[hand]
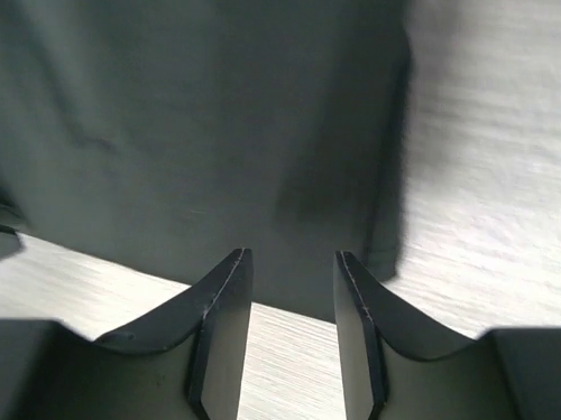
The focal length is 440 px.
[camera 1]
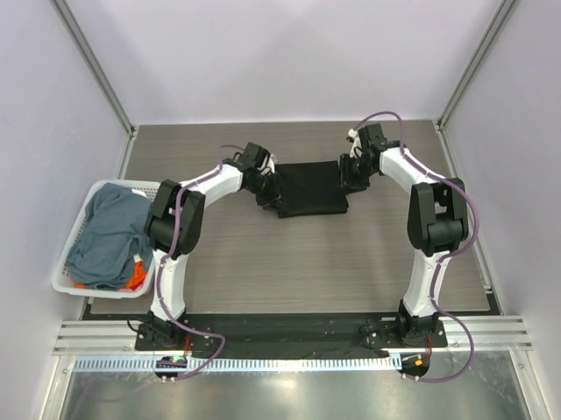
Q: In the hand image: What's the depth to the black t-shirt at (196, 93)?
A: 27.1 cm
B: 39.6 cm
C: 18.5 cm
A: C
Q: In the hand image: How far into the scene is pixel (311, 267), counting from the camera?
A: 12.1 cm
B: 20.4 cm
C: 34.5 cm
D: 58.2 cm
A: B
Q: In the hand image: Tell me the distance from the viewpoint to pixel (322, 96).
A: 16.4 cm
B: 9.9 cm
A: A
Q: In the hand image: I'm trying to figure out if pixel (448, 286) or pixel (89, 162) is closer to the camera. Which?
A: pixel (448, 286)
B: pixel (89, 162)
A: A
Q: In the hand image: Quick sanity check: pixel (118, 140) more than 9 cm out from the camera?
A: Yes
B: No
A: A
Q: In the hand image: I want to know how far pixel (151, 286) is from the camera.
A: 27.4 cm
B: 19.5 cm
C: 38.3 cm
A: A
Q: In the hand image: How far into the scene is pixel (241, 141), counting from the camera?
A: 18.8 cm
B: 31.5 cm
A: A
